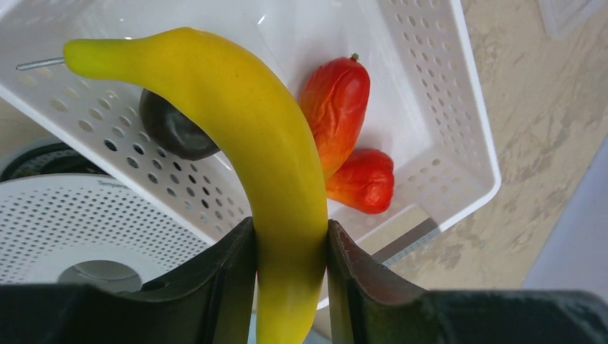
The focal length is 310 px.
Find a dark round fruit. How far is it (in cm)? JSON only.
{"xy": [171, 130], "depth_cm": 18.5}
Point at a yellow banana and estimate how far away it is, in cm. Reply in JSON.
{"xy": [272, 165], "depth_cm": 10.6}
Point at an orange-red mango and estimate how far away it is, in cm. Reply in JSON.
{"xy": [335, 107], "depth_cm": 21.4}
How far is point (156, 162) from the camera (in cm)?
20.2
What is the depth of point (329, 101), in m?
0.213
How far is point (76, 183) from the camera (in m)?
0.181
